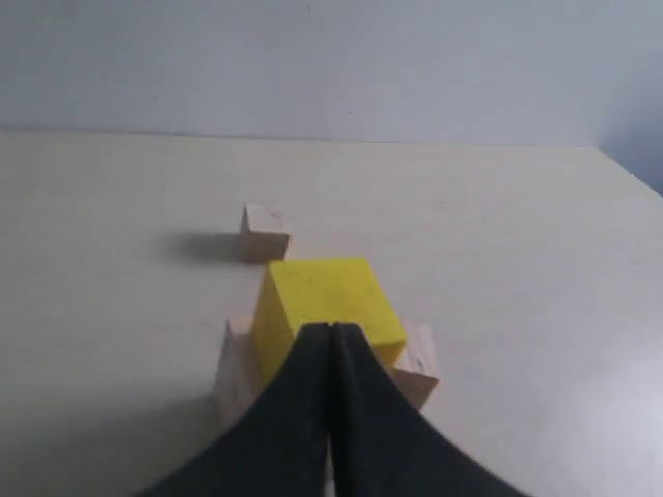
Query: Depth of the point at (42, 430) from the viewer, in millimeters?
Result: Looks like 318 millimeters.
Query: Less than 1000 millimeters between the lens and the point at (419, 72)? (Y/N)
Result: Y.
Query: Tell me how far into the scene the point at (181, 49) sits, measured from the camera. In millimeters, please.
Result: The depth is 534 millimeters.
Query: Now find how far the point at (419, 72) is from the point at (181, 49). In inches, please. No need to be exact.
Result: Best guess: 12 inches.
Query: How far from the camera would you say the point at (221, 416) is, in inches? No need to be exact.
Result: The camera is 14 inches from the point at (221, 416).
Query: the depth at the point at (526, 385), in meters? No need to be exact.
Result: Roughly 0.45 meters.
